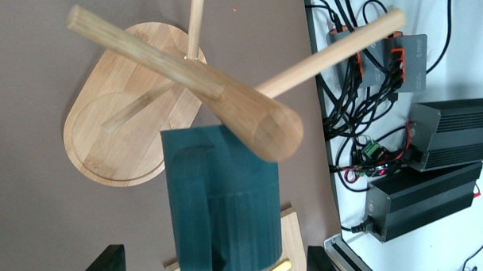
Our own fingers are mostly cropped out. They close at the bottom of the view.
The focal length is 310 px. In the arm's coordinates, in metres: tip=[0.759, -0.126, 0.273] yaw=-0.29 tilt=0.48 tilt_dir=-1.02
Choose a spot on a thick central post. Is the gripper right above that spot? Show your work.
Thick central post: at (249, 108)
Spot straight below the gripper: (208, 247)
Error right in the image ≈ 0.019 m
Error up in the image ≈ 0.083 m
Image right, in the arm's axes = (cos(yaw), sin(yaw)) = (cos(-0.29), sin(-0.29)) = (0.958, -0.286)
Image up, in the arm's axes = (-sin(yaw), cos(yaw)) = (0.286, 0.958)
Move = error right × image right + error up × image up = 0.019 × (0.958, -0.286) + 0.083 × (0.286, 0.958) = (0.042, 0.074) m
Target = tip + move = (0.759, -0.126) + (0.042, 0.074) = (0.801, -0.052) m
Length of the move = √(0.042² + 0.074²) = 0.085 m
Lined up (within 0.02 m)? 0.085 ≥ 0.02, so no
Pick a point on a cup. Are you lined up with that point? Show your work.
Cup: at (223, 204)
Spot straight below the gripper: (208, 247)
Error right in the image ≈ 0.011 m
Error up in the image ≈ 0.025 m
Image right, in the arm's axes = (cos(yaw), sin(yaw)) = (cos(-0.29), sin(-0.29)) = (0.958, -0.286)
Image up, in the arm's axes = (-sin(yaw), cos(yaw)) = (0.286, 0.958)
Move = error right × image right + error up × image up = 0.011 × (0.958, -0.286) + 0.025 × (0.286, 0.958) = (0.018, 0.021) m
Target = tip + move = (0.759, -0.126) + (0.018, 0.021) = (0.777, -0.105) m
Length of the move = √(0.018² + 0.021²) = 0.028 m
Lined up (within 0.02 m)? 0.028 ≥ 0.02, so no
